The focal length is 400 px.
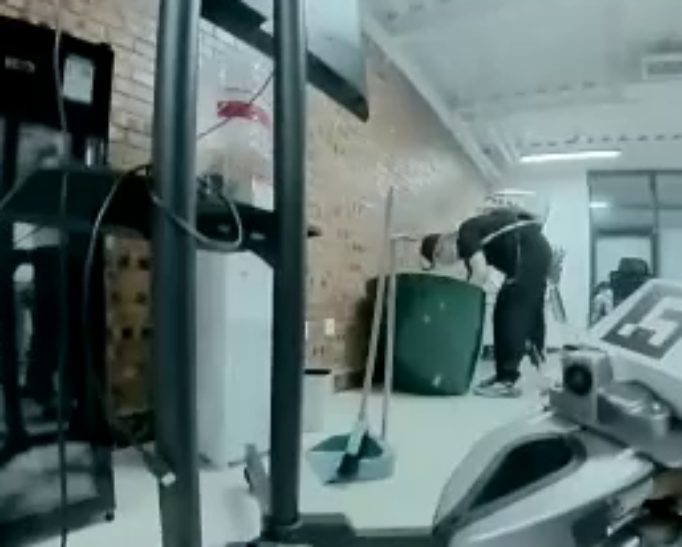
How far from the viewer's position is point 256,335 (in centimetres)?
116.2

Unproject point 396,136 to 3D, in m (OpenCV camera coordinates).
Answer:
(0.438, -1.042, 3.139)

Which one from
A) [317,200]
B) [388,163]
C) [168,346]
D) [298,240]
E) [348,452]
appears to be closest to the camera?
[168,346]

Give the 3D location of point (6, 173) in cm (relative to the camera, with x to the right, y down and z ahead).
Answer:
(-57.7, -21.0, 56.7)

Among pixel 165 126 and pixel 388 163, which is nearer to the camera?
pixel 165 126

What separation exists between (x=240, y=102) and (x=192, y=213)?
95.9 cm

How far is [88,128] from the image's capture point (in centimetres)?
71.3

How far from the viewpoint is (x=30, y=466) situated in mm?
538

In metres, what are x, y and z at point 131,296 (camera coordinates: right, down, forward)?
(-0.693, 0.057, 1.218)

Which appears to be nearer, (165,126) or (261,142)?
(165,126)

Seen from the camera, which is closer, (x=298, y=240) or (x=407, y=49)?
(x=298, y=240)

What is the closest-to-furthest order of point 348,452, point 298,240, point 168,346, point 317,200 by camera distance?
point 168,346, point 298,240, point 348,452, point 317,200

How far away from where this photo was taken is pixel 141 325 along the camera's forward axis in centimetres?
124.2

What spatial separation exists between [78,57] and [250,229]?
22.31 inches

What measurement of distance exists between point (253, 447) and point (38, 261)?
0.781 m

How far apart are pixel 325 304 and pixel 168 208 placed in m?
1.911

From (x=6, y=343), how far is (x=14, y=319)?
4.6cm

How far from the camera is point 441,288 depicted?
229.2 centimetres

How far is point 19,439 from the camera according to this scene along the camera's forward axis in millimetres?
532

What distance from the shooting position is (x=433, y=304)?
229.9 centimetres

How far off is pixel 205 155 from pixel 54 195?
81.1 centimetres

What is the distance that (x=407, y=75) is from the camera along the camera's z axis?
3401 mm

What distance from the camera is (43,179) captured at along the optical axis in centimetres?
36.6
